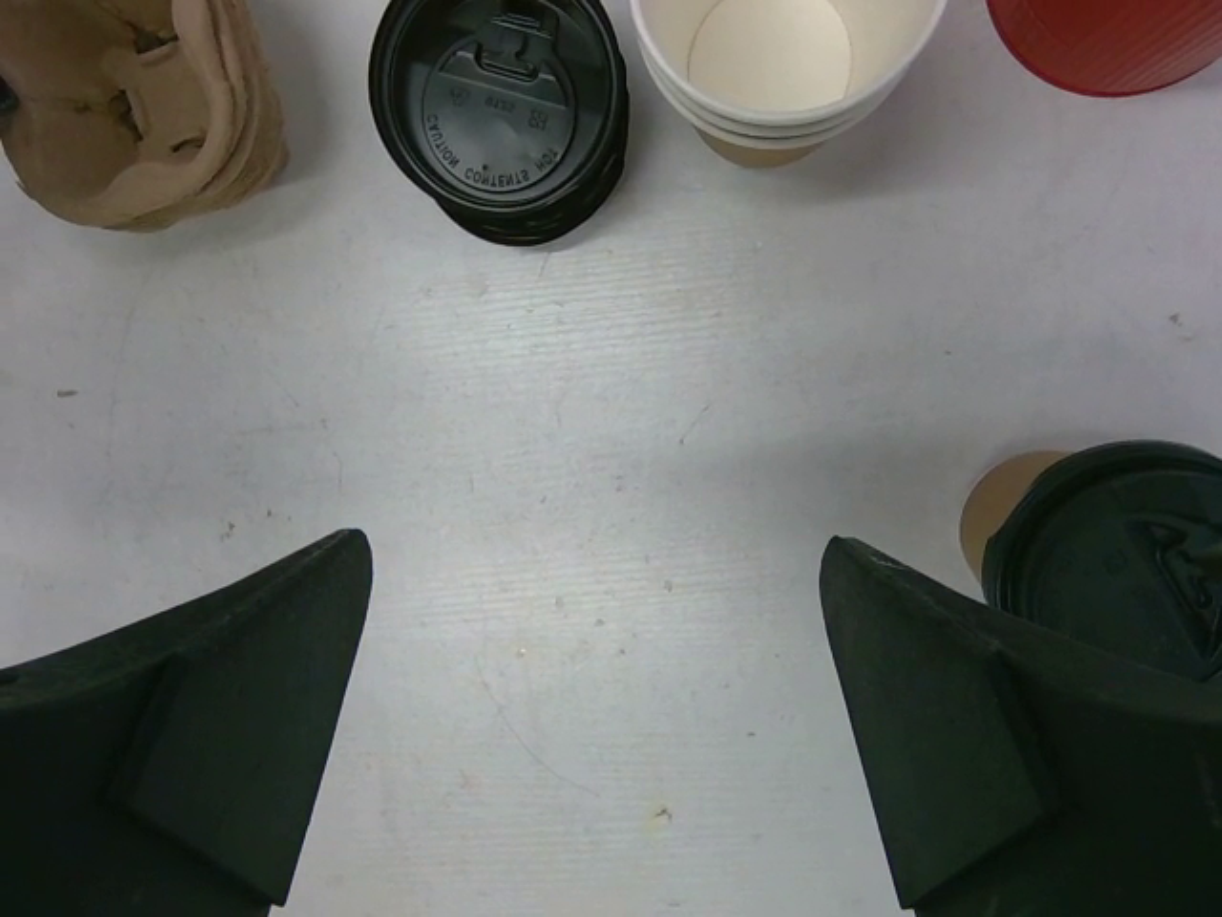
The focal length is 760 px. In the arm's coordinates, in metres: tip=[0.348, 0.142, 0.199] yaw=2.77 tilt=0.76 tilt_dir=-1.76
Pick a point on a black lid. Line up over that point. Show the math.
Black lid: pixel (499, 96)
Going straight down, the gripper lands at: (673, 444)
Gap right in the picture ≈ -0.061 m
Gap up in the picture ≈ 0.135 m
Picture right, in the arm's axes = (cos(yaw), sin(yaw)) = (cos(2.77), sin(2.77)) = (-0.932, 0.363)
Picture up, in the arm's axes = (-sin(yaw), cos(yaw)) = (-0.363, -0.932)
Move = gap right × picture right + gap up × picture up = -0.061 × (-0.932, 0.363) + 0.135 × (-0.363, -0.932) = (0.008, -0.148) m
Goal = tip + move = (0.348, 0.142) + (0.008, -0.148) = (0.356, -0.006) m
Distance to move = √(0.008² + (-0.148)²) = 0.148 m
Lined up before moving (within 0.02 m)? 0.148 ≥ 0.02, so no
